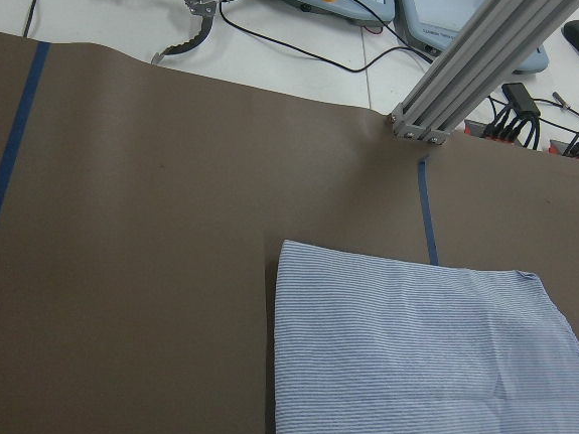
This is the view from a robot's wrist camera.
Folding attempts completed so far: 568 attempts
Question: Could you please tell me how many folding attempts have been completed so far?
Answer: So far, 568 folding attempts have been completed.

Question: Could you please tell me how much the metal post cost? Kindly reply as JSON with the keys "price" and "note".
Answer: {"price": null, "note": "The price can't be told from the photo."}

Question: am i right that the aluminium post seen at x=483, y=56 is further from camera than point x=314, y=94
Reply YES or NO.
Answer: NO.

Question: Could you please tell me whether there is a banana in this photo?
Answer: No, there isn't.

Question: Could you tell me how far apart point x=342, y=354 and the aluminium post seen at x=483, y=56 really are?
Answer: 30.0 cm.

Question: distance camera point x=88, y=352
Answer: 34.3 cm.

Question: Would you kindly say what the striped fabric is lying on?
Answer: The striped fabric is lying on the brown surface.

